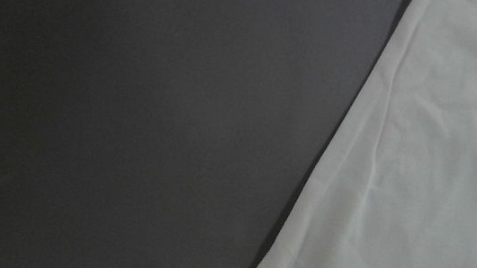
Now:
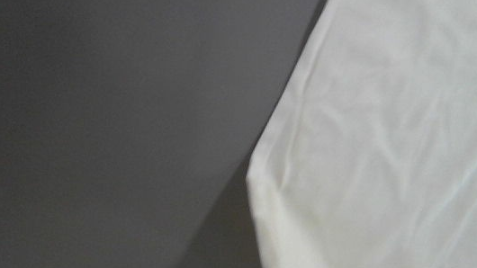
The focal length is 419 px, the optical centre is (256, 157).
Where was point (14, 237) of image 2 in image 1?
[26, 230]
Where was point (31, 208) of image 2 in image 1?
[52, 192]
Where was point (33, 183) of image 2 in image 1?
[58, 159]
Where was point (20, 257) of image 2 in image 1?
[30, 257]
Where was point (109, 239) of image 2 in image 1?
[149, 244]
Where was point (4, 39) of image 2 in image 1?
out of view
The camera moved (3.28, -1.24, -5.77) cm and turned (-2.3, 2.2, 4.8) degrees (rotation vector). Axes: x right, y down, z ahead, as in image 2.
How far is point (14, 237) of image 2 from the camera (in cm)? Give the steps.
Same point in image 1: (26, 230)
Lens distortion: small
With the camera's turn undone = (26, 230) rotated by (2.3, -2.2, -4.8) degrees = (13, 234)
Disparity in y = 234 − 237 = -3 px, too small to triangulate
Estimated depth ≈ 22.0 cm
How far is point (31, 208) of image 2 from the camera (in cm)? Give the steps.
Same point in image 1: (52, 192)
Lens distortion: small
With the camera's turn undone = (52, 192) rotated by (2.3, -2.2, -4.8) degrees = (35, 194)
Disparity in y = 194 − 208 = -14 px
Pixels from centre = 194 − 157 = 37 px
Depth = (focal length × move down − pixels from centre × move ahead) / disparity = (419 × (-1.24) − 37 × (-5.77)) / (-14) = (-519.56 − (-213.49)) / (-14) = -306.07 / (-14) = 21.9 cm
